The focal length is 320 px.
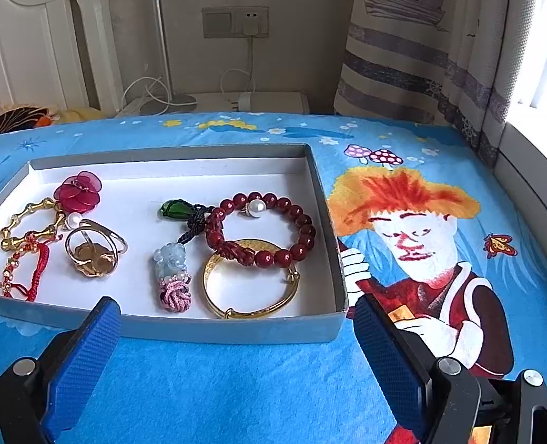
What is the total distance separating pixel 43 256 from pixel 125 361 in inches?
4.20

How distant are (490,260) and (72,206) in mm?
347

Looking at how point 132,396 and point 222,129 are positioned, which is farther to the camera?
point 222,129

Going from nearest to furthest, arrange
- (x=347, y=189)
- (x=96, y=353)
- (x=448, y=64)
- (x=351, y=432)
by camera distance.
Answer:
(x=96, y=353), (x=351, y=432), (x=347, y=189), (x=448, y=64)

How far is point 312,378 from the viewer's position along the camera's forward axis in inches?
6.28

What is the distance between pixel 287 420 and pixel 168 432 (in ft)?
0.198

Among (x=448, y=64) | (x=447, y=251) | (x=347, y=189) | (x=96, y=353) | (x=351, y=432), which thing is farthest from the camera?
(x=448, y=64)

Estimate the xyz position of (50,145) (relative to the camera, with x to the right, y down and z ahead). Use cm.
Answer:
(-28.5, -9.9, 33.7)

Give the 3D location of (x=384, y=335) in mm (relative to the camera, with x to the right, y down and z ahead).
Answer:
(32, 32, 86)

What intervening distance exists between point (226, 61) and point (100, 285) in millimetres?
771

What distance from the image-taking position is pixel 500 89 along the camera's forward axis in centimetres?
27.4

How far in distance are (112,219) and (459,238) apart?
0.288m

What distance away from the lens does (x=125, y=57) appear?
774mm

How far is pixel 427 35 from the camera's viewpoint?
1.464 ft

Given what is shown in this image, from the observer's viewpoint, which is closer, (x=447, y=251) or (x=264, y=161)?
(x=447, y=251)

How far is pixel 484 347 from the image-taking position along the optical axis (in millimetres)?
168

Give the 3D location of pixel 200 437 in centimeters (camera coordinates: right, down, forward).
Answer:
(-3.3, 10.8, 13.2)

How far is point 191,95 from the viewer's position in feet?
2.736

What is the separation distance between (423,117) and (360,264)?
1.437ft

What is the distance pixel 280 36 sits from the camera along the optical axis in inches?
29.65

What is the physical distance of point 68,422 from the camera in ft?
0.188

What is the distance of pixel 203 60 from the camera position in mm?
793
